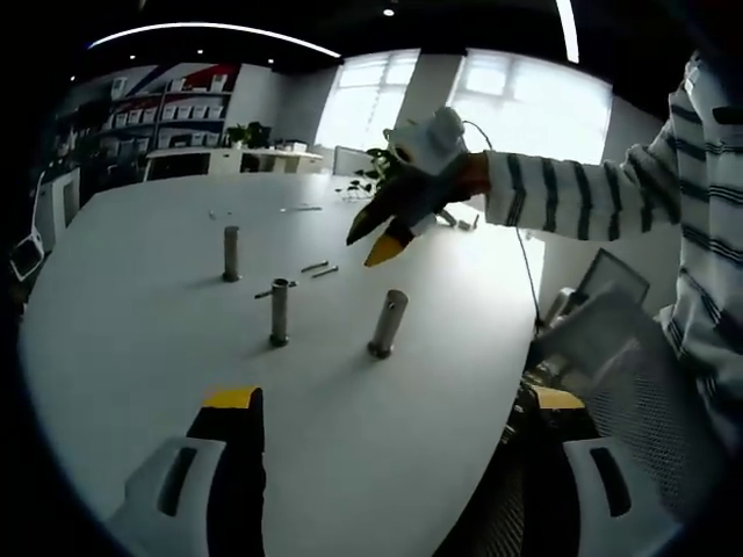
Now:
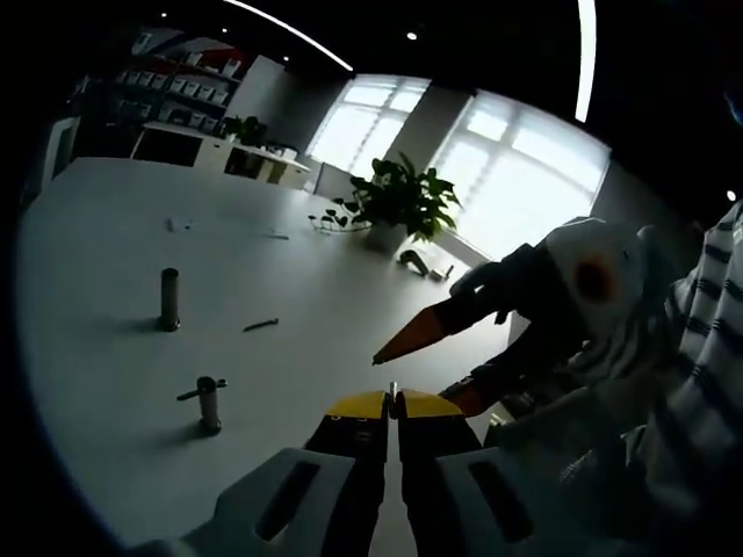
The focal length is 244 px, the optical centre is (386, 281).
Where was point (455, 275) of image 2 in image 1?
[480, 223]
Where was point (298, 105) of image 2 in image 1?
[296, 100]
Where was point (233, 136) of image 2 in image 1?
[240, 143]
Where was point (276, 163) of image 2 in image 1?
[288, 158]
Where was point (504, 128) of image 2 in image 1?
[503, 81]
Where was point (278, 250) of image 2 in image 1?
[314, 217]
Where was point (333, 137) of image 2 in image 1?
[339, 122]
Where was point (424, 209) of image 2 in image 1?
hidden
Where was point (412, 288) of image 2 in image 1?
[443, 235]
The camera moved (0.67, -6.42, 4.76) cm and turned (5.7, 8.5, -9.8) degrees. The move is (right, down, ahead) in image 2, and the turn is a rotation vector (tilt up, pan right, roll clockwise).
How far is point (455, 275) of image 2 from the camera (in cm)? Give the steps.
Same point in image 1: (480, 223)
Lens distortion: too large to triangulate
Estimated depth ≈ 123.2 cm
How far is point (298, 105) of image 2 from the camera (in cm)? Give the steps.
Same point in image 1: (296, 100)
Lens distortion: too large to triangulate
Estimated depth ≈ 392.0 cm
